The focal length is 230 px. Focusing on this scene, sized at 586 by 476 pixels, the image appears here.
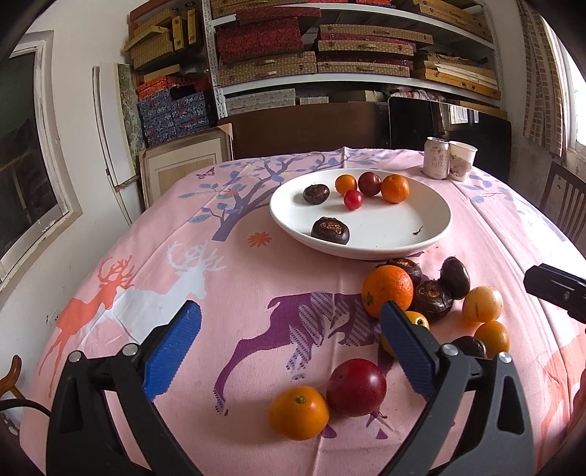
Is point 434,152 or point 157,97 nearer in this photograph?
point 434,152

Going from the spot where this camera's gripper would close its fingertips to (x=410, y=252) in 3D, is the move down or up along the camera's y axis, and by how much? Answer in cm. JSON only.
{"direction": "up", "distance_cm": 2.3}

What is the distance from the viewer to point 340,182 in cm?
34.6

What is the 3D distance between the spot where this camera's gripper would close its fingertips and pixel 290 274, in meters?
0.105

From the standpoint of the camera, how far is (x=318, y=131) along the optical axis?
3.572ft

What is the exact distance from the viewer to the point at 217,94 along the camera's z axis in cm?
101.4

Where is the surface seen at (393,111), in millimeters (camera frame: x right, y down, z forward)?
(528, -654, 918)

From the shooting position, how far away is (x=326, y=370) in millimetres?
145

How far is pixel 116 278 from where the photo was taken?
0.785 feet

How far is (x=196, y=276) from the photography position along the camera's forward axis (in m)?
0.243

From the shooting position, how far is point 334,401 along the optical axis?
4.20 inches

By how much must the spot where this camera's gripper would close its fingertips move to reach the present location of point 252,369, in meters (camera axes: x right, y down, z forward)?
(-0.028, 0.064, 0.021)

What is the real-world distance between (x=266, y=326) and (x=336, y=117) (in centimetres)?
115.4

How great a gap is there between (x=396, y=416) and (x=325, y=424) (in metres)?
0.055

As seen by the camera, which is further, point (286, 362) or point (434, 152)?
point (434, 152)

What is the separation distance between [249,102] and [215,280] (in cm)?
117.6

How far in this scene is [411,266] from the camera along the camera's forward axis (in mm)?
190

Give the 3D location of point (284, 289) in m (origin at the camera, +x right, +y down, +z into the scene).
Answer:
(-0.006, 0.048, 0.218)

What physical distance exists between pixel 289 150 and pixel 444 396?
48.29 inches

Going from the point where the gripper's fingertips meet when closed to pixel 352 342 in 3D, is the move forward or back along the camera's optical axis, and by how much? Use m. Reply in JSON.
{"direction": "forward", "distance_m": 0.031}

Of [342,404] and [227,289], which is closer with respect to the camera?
[342,404]

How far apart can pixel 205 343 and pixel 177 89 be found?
158.1cm

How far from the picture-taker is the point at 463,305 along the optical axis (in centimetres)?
14.9

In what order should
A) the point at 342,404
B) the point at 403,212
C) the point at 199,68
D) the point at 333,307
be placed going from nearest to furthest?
the point at 342,404 < the point at 333,307 < the point at 403,212 < the point at 199,68

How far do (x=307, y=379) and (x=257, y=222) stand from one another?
0.234m

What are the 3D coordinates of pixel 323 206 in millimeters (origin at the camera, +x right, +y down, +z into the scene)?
(51, -52, 338)

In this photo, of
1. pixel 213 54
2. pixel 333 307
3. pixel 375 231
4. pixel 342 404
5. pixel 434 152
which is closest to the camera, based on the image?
pixel 342 404
